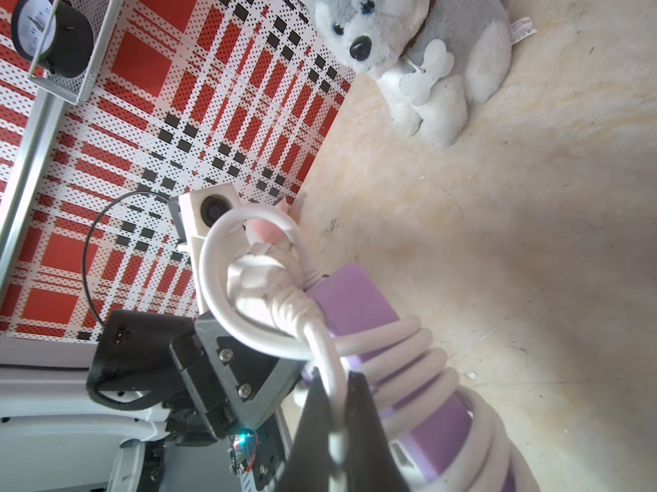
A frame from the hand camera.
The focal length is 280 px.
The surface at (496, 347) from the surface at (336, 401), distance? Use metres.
0.214m
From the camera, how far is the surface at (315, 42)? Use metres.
0.590m
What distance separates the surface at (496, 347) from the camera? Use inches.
9.2in
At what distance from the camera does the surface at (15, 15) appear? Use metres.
0.362m
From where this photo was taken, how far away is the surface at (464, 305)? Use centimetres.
26.6cm
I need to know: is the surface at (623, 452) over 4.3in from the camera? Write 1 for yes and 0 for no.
1
